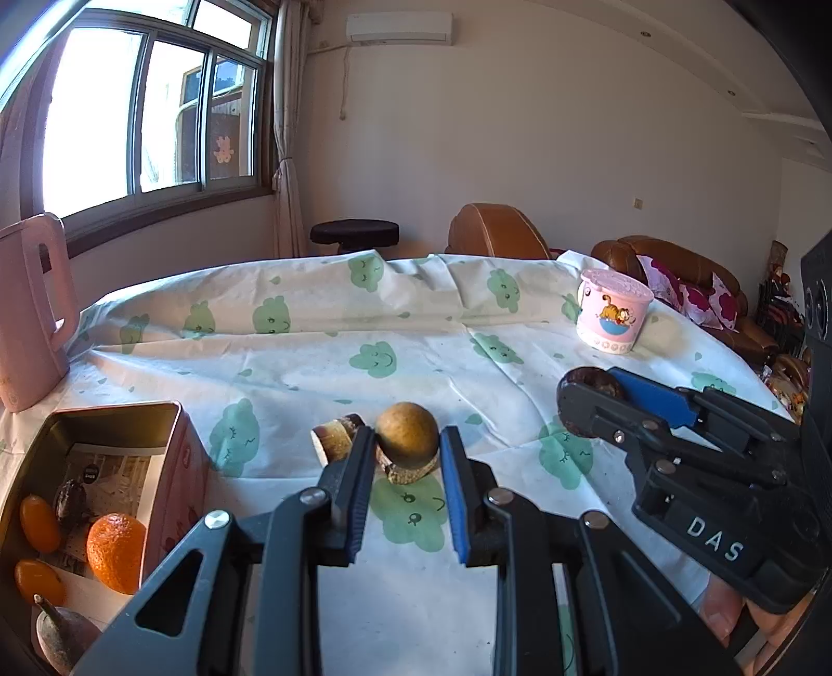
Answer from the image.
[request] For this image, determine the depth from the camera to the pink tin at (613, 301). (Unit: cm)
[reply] 30.7 cm
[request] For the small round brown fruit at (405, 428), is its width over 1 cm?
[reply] yes
